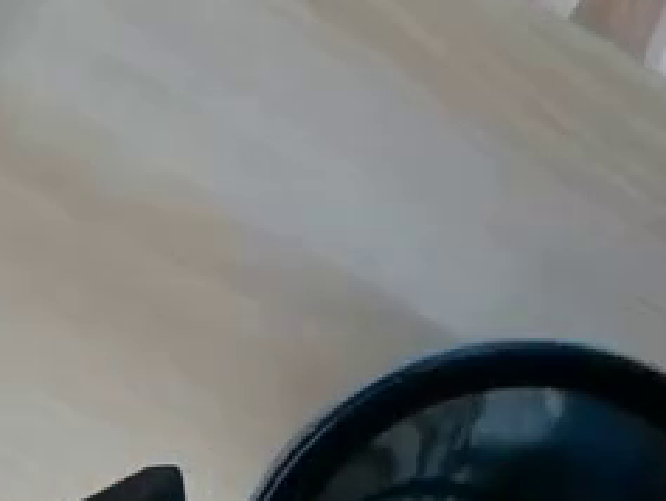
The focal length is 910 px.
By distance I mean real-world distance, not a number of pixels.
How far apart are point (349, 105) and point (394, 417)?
175 millimetres

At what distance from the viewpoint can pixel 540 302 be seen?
233 millimetres

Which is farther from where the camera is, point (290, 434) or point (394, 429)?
point (290, 434)

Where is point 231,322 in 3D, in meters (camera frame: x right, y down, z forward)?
(-0.025, 0.019, 0.238)

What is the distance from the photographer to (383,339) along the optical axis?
9.22 inches

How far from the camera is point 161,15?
25.4 centimetres

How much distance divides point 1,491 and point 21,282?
0.05m

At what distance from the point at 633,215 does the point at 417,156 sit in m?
0.06

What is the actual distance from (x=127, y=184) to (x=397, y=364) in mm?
84

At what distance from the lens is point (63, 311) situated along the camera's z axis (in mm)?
241

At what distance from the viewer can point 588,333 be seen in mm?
230

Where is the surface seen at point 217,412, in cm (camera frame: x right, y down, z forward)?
(-2.8, 4.1, 23.4)

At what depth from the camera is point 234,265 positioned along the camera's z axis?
0.789 feet

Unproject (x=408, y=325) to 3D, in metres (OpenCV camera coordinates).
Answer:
(0.020, 0.019, 0.234)

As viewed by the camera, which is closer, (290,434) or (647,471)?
(647,471)

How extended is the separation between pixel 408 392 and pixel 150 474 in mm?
39

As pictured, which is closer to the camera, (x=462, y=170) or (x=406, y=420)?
(x=406, y=420)

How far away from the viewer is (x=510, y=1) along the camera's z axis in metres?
0.25

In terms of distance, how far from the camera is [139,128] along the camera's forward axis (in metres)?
0.25

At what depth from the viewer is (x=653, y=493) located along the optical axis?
77 millimetres
